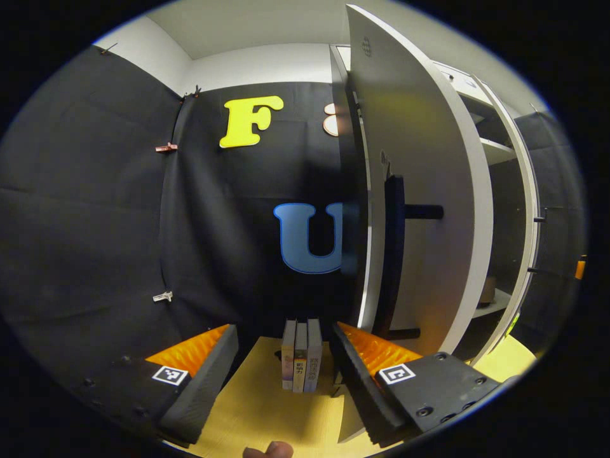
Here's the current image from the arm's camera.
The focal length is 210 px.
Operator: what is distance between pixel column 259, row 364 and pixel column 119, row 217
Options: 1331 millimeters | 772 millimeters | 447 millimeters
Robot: 772 millimeters
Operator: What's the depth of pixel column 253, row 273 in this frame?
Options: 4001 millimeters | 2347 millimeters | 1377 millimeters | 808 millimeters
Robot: 808 millimeters
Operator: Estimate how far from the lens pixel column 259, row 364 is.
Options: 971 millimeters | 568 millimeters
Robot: 568 millimeters
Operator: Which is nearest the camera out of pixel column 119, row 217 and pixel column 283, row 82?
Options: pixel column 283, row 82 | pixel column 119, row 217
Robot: pixel column 119, row 217
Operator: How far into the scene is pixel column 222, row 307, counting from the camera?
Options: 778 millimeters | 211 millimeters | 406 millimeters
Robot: 778 millimeters
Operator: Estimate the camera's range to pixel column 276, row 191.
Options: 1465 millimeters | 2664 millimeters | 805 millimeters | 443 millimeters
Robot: 805 millimeters
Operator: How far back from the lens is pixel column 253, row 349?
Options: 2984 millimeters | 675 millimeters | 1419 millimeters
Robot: 675 millimeters
